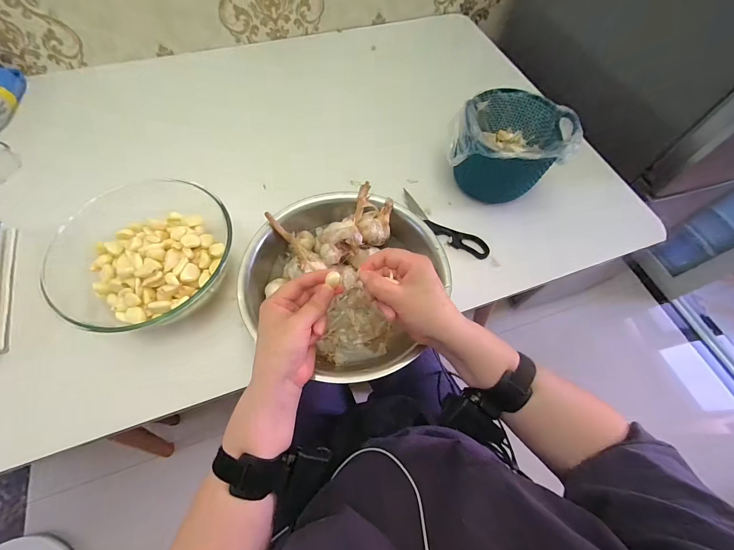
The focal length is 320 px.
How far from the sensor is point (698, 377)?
109.6 cm

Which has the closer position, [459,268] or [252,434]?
[252,434]

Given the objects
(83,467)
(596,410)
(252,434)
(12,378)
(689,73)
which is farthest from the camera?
(83,467)

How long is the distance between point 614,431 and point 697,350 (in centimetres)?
114.9

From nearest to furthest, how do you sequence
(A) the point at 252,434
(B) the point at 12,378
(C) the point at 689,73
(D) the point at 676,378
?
(A) the point at 252,434 → (B) the point at 12,378 → (C) the point at 689,73 → (D) the point at 676,378

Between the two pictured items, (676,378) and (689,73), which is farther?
(676,378)

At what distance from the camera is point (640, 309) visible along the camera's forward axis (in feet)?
4.056

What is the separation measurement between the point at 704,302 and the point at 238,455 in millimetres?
1562

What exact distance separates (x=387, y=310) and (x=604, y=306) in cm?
146.9

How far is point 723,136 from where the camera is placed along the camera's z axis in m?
0.516

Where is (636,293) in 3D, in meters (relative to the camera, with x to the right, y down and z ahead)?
(1.049, 0.071, 1.228)

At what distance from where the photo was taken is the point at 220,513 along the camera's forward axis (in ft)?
0.951

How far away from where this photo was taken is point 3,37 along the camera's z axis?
0.595m

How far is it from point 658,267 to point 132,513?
1936 mm

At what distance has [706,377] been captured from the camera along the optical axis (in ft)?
3.495

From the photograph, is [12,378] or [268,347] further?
[12,378]

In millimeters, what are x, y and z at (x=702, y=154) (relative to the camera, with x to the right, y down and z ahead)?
(590, -212, 556)

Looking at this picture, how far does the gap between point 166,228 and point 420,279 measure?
0.373 meters

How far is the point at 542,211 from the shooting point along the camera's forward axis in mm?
727

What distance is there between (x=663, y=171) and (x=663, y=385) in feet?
3.517

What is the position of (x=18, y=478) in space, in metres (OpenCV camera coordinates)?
(-1.017, 0.594, 0.922)

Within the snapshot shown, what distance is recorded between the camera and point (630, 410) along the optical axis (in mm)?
1412

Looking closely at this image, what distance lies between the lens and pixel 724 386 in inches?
39.95
